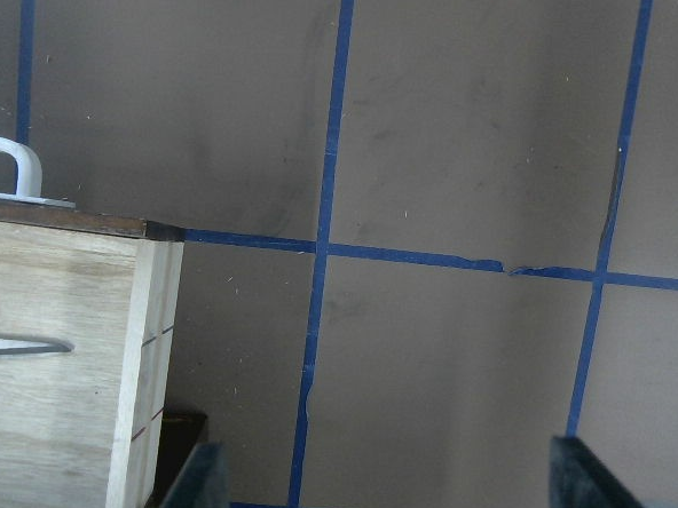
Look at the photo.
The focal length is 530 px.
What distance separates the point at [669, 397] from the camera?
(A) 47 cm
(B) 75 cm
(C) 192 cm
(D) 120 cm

A

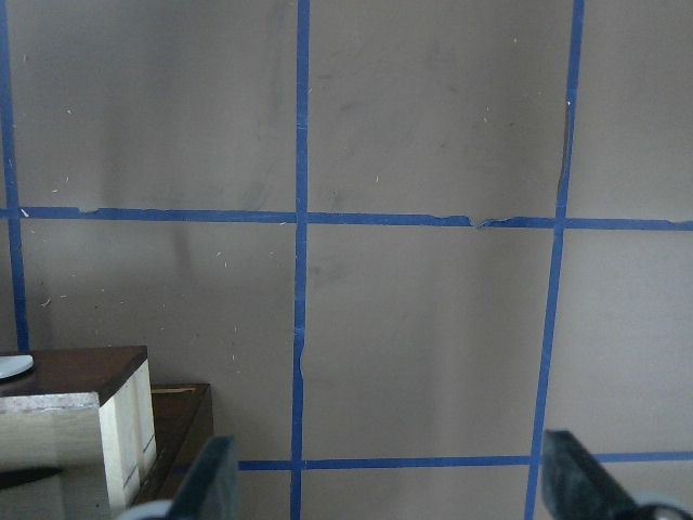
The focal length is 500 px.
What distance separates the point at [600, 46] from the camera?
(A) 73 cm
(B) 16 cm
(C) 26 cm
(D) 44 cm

D

